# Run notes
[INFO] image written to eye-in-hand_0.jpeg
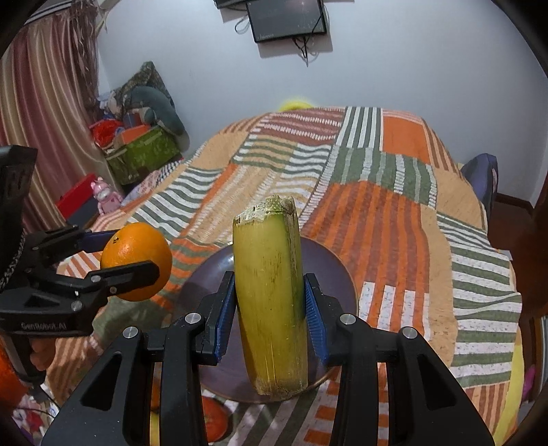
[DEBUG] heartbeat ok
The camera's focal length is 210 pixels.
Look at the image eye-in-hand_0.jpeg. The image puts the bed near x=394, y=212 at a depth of 28 cm.
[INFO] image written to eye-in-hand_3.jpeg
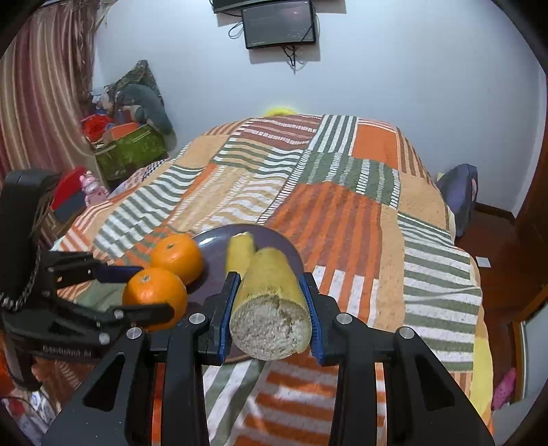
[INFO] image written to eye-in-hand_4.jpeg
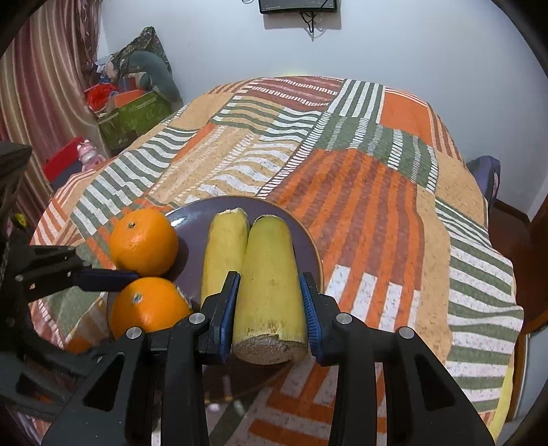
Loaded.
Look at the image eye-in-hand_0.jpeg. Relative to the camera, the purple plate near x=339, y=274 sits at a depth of 20 cm.
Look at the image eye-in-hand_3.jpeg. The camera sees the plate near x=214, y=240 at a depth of 29 cm.
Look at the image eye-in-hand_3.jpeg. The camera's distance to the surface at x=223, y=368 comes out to 16 cm.
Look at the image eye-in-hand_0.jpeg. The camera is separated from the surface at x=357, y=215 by 28 cm.
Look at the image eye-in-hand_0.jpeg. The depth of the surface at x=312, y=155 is 40 cm.
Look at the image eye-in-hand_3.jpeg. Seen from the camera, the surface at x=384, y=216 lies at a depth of 32 cm.
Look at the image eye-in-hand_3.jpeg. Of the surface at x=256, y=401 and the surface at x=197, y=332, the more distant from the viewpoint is the surface at x=256, y=401.
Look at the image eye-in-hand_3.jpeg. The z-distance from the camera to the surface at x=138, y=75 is 105 cm.
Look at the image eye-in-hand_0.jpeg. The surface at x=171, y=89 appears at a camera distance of 121 cm.
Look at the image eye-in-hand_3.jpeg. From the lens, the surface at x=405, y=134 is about 100 cm away.
